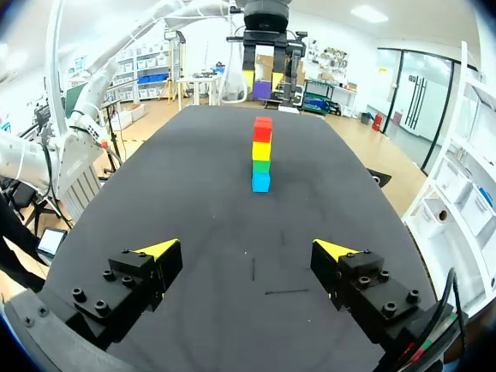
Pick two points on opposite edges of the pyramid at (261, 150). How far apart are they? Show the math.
Physical size: about 14.2 cm
Edges: (260, 192), (262, 117)
Size in the image = sqrt((262 - 260)^2 + (192 - 117)^2) = 75 px
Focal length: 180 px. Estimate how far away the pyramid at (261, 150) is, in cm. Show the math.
Distance from the camera = focal length * physical size / size in the image = 180 * 14.2 / 75 = 34.1 cm
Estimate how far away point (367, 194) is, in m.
0.362
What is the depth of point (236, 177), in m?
0.376
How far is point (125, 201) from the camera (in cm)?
28.7
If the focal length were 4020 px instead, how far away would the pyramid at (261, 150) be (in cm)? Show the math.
Distance from the camera = focal length * physical size / size in the image = 4020 * 14.2 / 75 = 761.1 cm
